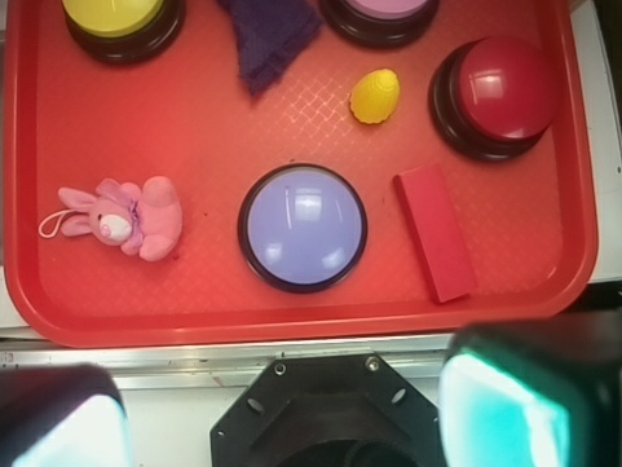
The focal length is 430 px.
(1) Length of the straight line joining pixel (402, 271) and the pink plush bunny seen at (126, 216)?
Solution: 0.187m
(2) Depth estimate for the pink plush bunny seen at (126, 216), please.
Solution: 0.266m
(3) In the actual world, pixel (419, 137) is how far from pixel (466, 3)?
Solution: 0.112m
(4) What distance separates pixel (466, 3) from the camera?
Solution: 0.314m
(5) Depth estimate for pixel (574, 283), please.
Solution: 0.287m
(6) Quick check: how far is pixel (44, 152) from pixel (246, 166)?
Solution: 0.143m
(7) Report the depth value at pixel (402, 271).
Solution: 0.295m
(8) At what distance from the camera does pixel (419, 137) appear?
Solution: 0.304m
